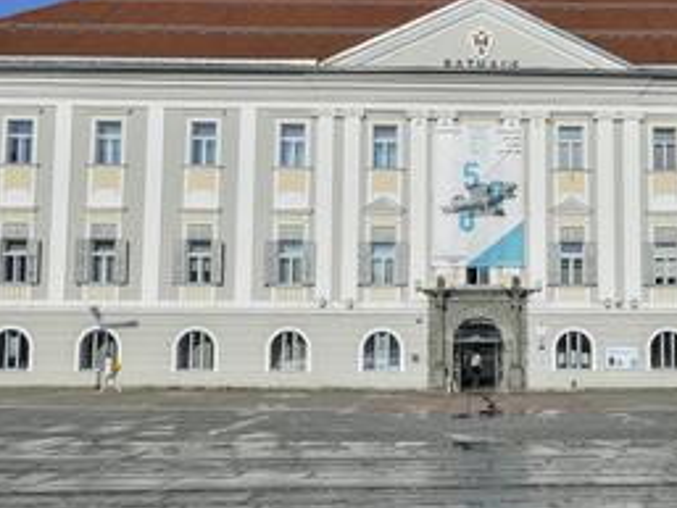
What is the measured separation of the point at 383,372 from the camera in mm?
36228

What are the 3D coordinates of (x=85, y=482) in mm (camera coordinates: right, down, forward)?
(-3305, 3083, 13083)

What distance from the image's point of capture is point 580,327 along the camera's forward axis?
3560 cm

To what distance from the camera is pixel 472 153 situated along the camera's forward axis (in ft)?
122

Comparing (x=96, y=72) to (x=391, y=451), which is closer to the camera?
(x=391, y=451)

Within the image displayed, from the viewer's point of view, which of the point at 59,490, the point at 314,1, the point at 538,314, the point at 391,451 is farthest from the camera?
the point at 314,1

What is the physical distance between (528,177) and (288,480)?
2636 centimetres

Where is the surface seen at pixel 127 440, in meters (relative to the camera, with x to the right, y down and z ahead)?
(-4.00, 3.66, 18.89)

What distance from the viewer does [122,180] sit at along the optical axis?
128 ft

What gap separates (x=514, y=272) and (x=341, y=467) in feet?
77.2

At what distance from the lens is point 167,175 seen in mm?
38859

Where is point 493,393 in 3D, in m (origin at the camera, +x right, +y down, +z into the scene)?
(5.98, 5.33, 34.43)

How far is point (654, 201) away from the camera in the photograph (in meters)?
36.1

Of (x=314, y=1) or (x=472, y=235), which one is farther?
(x=314, y=1)

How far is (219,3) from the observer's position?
45.5m

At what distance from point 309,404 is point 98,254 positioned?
13.4 metres

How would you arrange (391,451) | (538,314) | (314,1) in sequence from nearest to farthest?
(391,451)
(538,314)
(314,1)

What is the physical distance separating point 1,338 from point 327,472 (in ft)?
92.4

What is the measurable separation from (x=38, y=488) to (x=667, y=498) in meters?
8.01

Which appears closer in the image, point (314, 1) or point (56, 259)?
point (56, 259)

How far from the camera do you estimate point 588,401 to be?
96.6ft

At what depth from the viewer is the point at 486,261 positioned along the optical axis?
36.6 m

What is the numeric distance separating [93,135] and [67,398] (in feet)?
40.0
